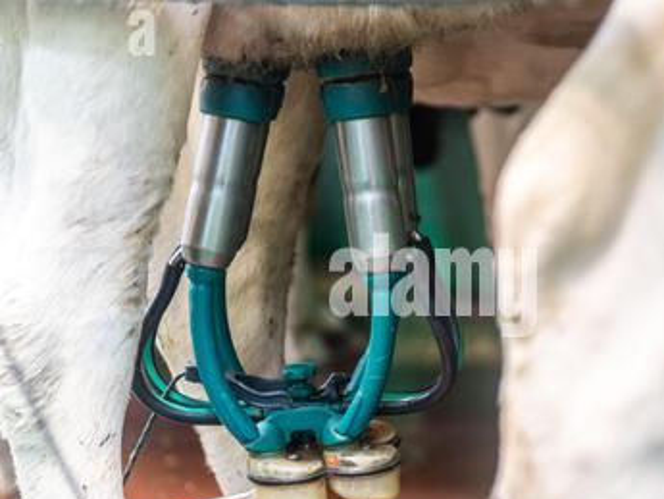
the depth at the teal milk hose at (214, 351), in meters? 1.92 m
